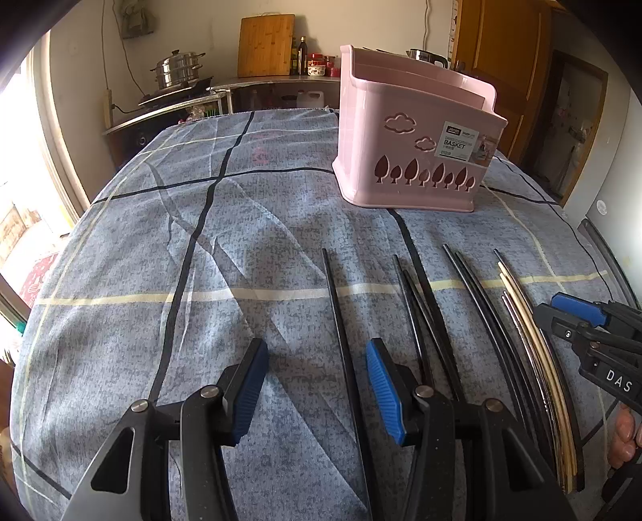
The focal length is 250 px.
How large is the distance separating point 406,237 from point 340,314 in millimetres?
87

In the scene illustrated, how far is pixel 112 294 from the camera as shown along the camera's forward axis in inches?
5.42

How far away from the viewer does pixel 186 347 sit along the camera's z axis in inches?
4.72

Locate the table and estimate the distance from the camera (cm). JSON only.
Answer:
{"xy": [120, 249], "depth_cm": 16.5}

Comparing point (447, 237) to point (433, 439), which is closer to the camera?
point (433, 439)

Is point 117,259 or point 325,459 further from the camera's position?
point 117,259

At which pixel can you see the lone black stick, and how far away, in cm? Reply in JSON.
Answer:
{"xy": [341, 340], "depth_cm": 12.8}

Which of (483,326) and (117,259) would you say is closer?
(483,326)

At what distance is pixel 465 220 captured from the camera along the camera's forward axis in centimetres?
20.1

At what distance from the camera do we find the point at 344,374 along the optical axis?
0.383 feet

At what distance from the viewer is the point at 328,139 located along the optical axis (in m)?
0.30

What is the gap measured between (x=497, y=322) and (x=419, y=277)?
66 mm

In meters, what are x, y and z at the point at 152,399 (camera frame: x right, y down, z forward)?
(-0.088, 0.063, 0.098)

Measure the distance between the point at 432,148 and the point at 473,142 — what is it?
1.67 inches

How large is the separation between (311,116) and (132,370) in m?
0.46

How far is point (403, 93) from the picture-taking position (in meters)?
0.13

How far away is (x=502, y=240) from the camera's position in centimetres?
19.0

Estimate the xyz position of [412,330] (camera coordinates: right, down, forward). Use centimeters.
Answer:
(5.4, 2.9, 13.2)

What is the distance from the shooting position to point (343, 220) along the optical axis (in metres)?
0.18
